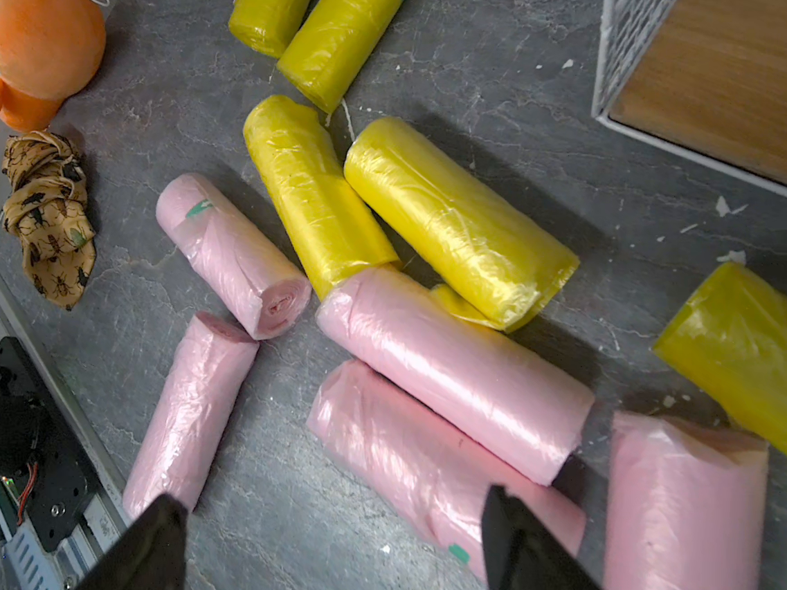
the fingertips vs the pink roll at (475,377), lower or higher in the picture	lower
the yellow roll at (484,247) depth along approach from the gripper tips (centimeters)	14.8
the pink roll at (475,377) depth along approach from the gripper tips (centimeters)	11.3
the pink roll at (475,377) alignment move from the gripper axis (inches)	2.5 right, 2.5 down
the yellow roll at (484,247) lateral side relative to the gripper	right
